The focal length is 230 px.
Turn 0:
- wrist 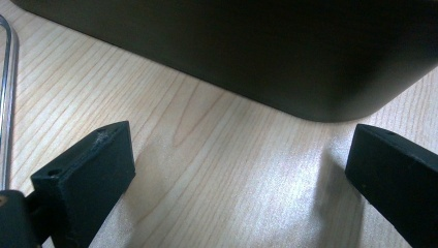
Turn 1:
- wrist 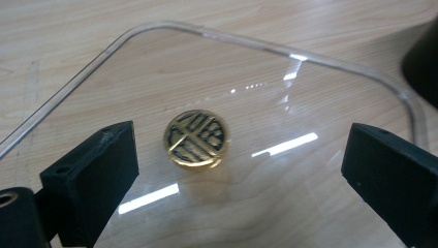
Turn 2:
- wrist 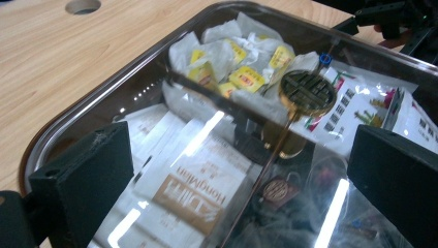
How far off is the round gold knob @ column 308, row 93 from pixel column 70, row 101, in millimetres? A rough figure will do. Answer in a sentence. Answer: The estimated distance from the round gold knob @ column 308, row 93 to pixel column 70, row 101 is 227 millimeters.
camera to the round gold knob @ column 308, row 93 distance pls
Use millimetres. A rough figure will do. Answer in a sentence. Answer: Looking through the camera, the round gold knob @ column 308, row 93 is about 125 millimeters away.
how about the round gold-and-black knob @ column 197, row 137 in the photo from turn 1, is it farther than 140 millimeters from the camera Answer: no
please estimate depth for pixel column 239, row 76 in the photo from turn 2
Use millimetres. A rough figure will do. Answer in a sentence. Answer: From the lens, pixel column 239, row 76 in the photo from turn 2 is about 213 millimeters away.
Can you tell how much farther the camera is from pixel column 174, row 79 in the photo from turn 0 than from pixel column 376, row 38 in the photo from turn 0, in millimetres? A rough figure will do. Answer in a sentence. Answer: The distance from the camera to pixel column 174, row 79 in the photo from turn 0 minus the distance to pixel column 376, row 38 in the photo from turn 0 comes out to 54 millimeters.
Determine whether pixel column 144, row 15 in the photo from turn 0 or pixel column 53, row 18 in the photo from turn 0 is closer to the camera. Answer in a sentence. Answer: Checking pixel column 144, row 15 in the photo from turn 0 against pixel column 53, row 18 in the photo from turn 0, the one with less depth is pixel column 144, row 15 in the photo from turn 0.
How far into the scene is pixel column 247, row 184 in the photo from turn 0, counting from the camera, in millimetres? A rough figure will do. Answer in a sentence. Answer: In camera coordinates, pixel column 247, row 184 in the photo from turn 0 has a depth of 93 millimeters.
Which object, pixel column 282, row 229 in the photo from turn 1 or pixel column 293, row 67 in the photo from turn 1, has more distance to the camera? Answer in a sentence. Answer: Comparing pixel column 293, row 67 in the photo from turn 1 and pixel column 282, row 229 in the photo from turn 1, the more distant object is pixel column 293, row 67 in the photo from turn 1.
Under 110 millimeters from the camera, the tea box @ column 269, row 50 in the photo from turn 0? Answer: yes
